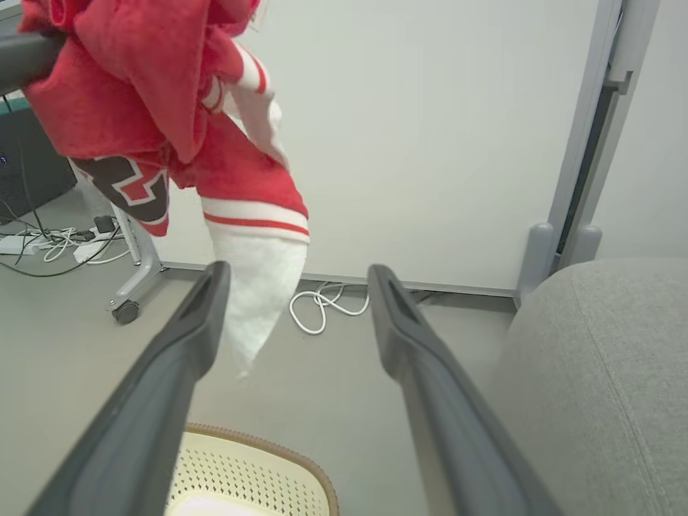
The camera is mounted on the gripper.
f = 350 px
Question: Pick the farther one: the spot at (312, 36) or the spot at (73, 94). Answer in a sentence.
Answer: When the spot at (312, 36) and the spot at (73, 94) are compared by camera distance, the farther is the spot at (312, 36).

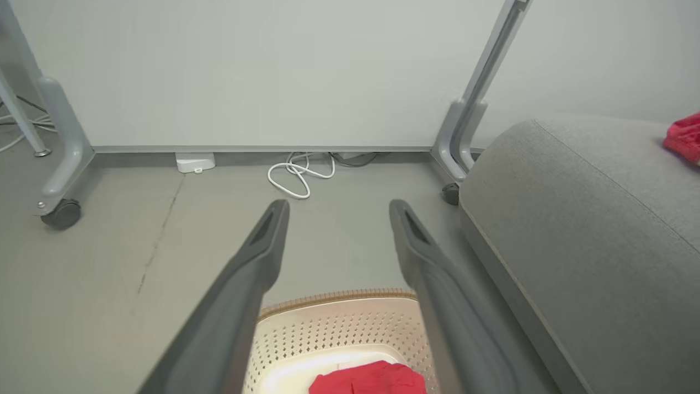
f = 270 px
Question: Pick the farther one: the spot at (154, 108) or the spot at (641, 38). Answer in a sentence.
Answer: When the spot at (154, 108) and the spot at (641, 38) are compared by camera distance, the farther is the spot at (641, 38).

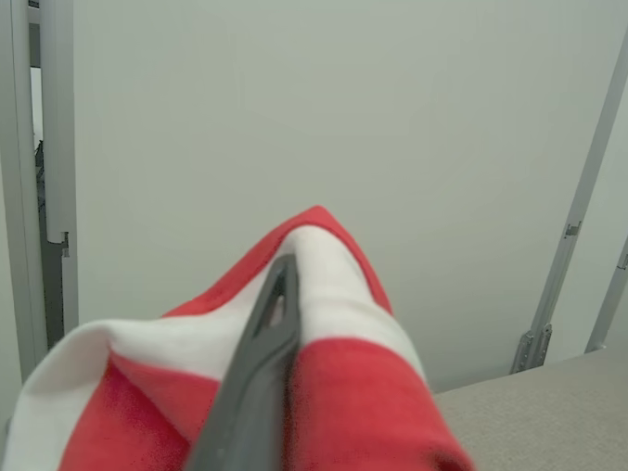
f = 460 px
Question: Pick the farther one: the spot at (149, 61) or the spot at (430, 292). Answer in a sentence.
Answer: When the spot at (149, 61) and the spot at (430, 292) are compared by camera distance, the farther is the spot at (430, 292).

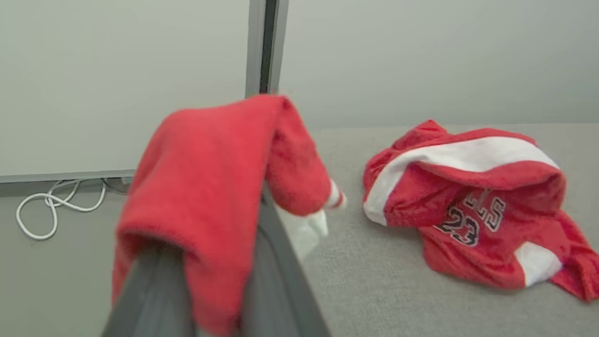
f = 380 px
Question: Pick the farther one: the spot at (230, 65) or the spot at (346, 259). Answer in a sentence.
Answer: When the spot at (230, 65) and the spot at (346, 259) are compared by camera distance, the farther is the spot at (230, 65).

